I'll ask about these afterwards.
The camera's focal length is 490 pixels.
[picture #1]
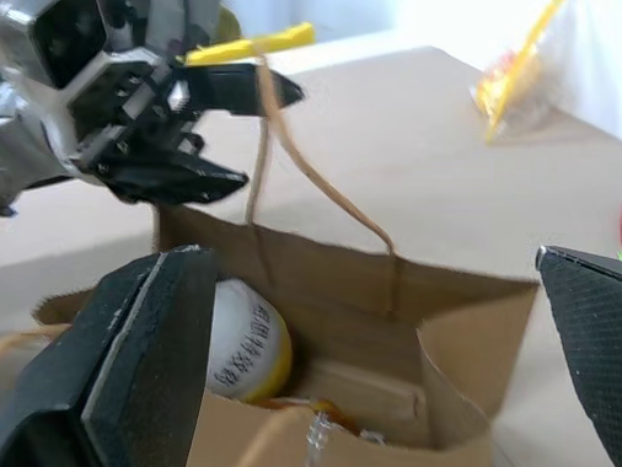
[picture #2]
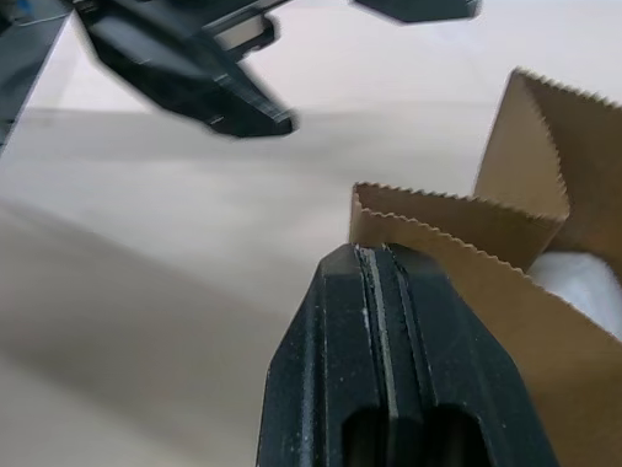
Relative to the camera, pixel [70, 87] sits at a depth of 395 millimeters.
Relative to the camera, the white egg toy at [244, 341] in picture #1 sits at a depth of 276 millimeters.
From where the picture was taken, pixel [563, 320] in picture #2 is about 89 millimeters away.
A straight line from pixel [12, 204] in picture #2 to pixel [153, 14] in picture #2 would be 214 millimeters long.
